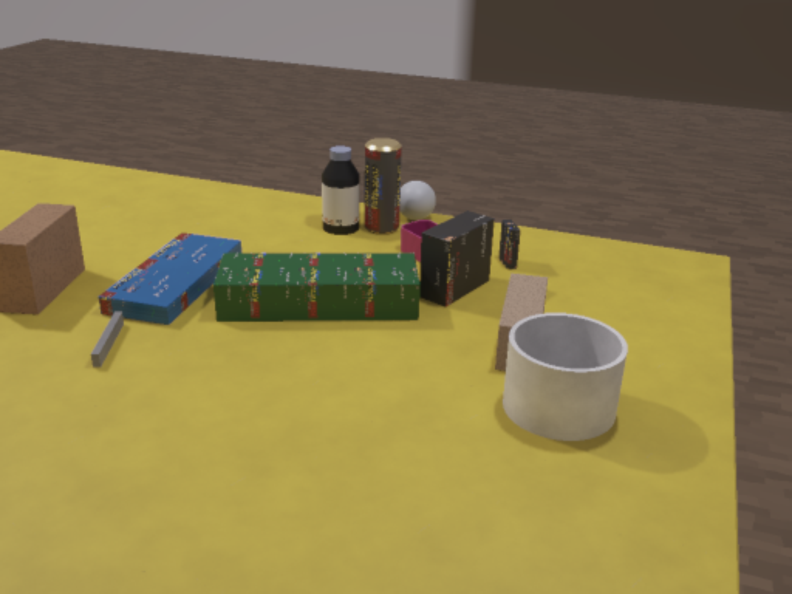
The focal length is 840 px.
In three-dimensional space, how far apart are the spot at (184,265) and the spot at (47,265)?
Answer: 16.4 centimetres
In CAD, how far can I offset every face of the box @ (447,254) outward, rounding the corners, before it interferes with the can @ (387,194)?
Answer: 15.9 centimetres
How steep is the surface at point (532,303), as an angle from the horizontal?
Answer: 0 deg
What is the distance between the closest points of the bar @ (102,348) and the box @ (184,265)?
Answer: 1.3 centimetres
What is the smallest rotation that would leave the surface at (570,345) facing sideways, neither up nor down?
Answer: 0 deg
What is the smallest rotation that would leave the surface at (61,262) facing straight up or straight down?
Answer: 90 deg
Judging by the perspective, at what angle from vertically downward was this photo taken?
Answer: 63 deg
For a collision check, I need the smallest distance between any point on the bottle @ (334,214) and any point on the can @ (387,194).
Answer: 0.8 centimetres
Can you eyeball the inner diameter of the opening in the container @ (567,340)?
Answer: 10.5 centimetres
